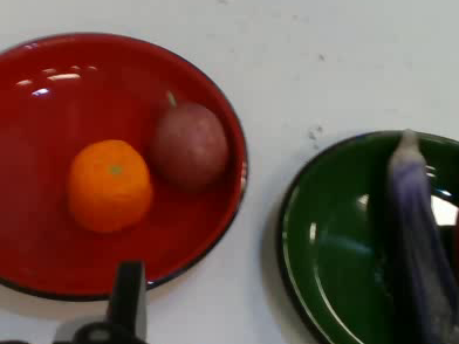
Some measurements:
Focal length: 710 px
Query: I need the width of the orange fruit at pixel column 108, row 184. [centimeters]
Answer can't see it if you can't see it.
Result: 6.2
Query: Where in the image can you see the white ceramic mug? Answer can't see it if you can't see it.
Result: can't see it
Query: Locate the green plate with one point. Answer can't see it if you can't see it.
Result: column 327, row 239
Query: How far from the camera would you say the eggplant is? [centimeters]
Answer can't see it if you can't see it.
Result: 51.4
